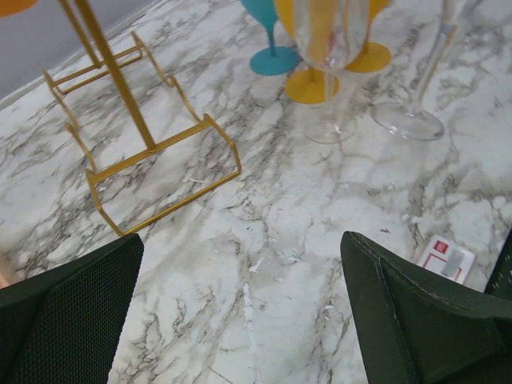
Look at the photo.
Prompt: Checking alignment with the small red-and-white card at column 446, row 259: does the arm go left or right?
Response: Right

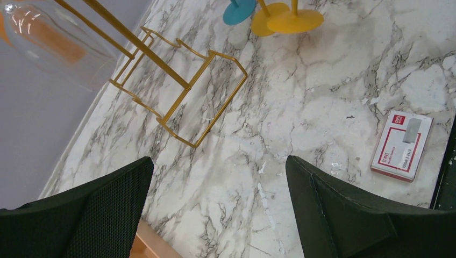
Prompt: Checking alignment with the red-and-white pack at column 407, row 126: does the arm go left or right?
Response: Right

